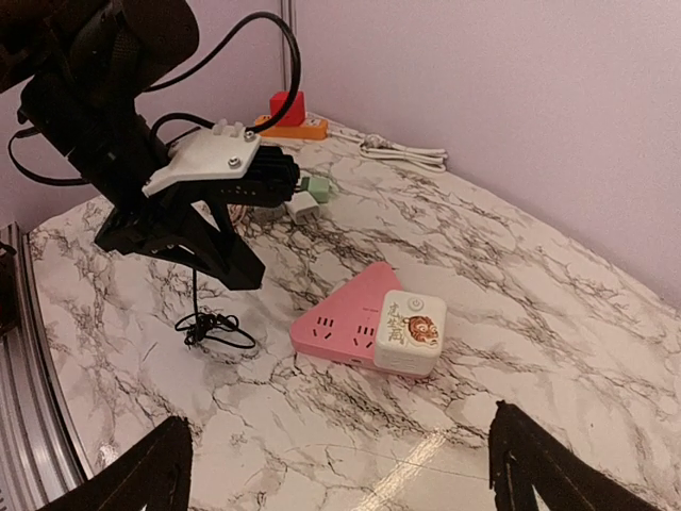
The gripper's remaining advance to be level with the pink power strip is 23.0 centimeters.
